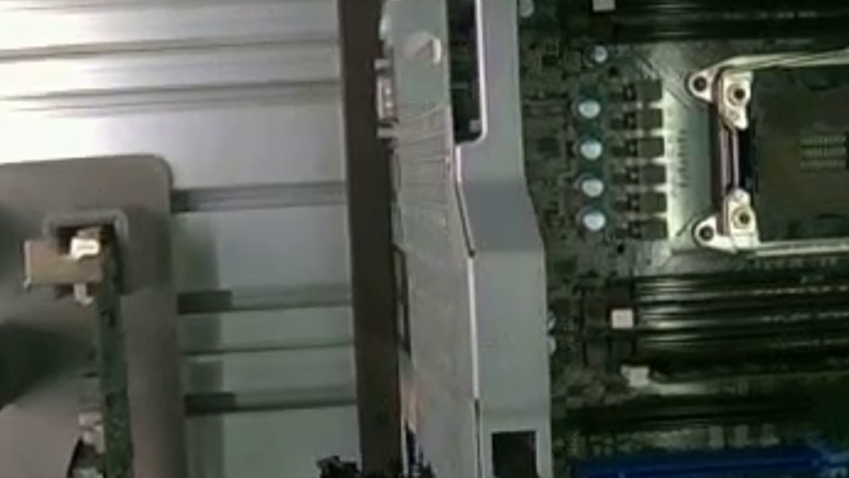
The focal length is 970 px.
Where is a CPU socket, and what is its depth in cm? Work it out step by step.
Position in the image: (823, 158)
Endpoints: (813, 54), (822, 251)
Apparent size = sqrt((822 - 813)^2 + (251 - 54)^2) = 197 px
True size: about 7.4 cm
Depth = focal length * true size / apparent size = 970 * 7.4 / 197 = 36.4 cm
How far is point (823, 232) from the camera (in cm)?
36.4
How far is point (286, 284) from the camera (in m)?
0.380
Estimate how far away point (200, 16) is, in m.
0.376
